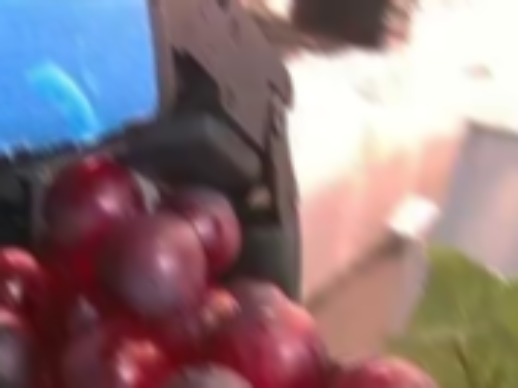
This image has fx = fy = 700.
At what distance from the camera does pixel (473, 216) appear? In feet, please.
Maybe 3.3 feet.
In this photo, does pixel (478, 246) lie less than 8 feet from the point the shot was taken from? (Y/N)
Y.
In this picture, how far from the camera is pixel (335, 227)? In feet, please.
I'd say 7.7 feet.
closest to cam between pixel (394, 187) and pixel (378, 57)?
Going with pixel (378, 57).
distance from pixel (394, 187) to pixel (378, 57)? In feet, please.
Straight line: 1.8 feet.
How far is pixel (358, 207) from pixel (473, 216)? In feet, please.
It's about 4.6 feet.
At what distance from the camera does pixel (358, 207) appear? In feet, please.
Pixel (358, 207) sits about 7.9 feet away.
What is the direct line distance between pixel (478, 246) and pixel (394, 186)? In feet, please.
It comes to 5.0 feet.
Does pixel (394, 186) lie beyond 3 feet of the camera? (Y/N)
Y.
